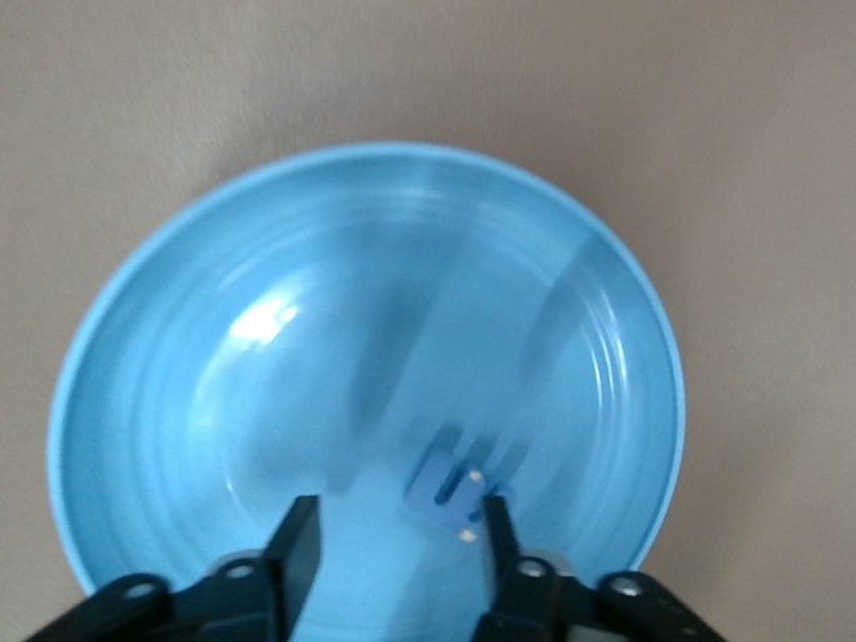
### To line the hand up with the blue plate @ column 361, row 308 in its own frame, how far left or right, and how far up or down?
left 12mm, then up 68mm

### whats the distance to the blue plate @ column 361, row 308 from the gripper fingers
69mm

